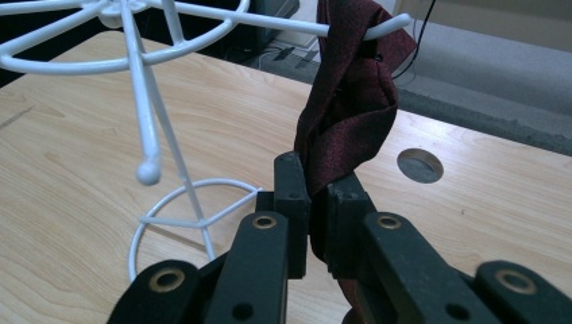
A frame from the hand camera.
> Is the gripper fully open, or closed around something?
The gripper is closed around the dark red fabric.
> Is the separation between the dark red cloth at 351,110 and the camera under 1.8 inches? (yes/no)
No
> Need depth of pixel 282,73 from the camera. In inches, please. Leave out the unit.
62.7
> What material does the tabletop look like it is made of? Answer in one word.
Wood
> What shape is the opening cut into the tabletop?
Round
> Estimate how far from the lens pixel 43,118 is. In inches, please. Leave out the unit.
14.7
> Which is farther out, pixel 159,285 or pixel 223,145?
pixel 223,145
